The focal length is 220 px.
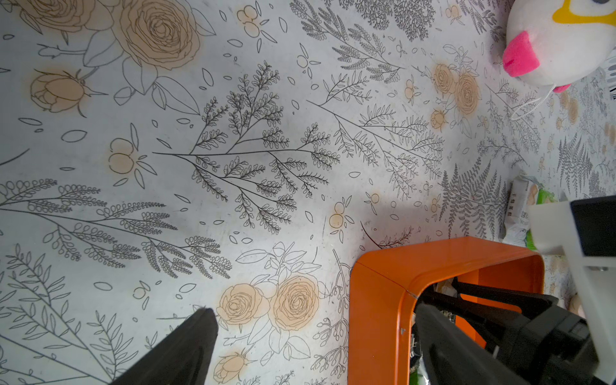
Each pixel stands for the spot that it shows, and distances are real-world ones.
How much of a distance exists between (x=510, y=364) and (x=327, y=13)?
248 mm

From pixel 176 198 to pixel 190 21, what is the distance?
0.096 metres

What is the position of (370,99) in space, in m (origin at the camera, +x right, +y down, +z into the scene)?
(0.049, -0.074, 0.182)

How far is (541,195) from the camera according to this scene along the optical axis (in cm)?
29.4

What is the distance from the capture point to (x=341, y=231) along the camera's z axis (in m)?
0.177

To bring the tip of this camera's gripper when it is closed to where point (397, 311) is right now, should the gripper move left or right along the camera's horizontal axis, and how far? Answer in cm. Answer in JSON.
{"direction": "right", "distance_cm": 5.3}

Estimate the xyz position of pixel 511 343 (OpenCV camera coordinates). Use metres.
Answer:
(0.120, 0.085, 0.130)

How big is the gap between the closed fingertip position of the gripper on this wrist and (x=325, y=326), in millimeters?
94

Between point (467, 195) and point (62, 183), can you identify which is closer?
point (62, 183)

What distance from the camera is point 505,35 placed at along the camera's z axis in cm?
26.2

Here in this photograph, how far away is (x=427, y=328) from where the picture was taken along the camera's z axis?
87 millimetres

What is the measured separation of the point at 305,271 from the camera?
0.165 metres

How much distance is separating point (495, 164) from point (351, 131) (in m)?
0.215

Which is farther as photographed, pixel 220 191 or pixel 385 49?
pixel 385 49

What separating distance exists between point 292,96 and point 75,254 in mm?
147

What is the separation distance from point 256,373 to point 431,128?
24.6 centimetres

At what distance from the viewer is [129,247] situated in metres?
0.118

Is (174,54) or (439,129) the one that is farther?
(439,129)

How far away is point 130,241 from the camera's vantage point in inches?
4.65

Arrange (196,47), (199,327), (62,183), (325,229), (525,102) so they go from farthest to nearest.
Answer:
1. (525,102)
2. (325,229)
3. (196,47)
4. (62,183)
5. (199,327)

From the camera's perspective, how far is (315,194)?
6.49 inches

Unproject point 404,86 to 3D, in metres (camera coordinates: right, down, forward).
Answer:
(0.084, -0.091, 0.197)

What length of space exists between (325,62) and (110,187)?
0.154 metres

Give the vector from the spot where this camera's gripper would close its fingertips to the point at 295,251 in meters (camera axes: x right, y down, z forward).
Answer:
(-0.012, -0.011, 0.065)

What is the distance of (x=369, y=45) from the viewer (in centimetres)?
17.9

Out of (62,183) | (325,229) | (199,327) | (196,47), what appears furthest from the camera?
(325,229)

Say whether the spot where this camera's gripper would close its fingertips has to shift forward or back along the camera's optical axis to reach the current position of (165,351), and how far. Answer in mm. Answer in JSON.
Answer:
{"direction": "back", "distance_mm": 27}
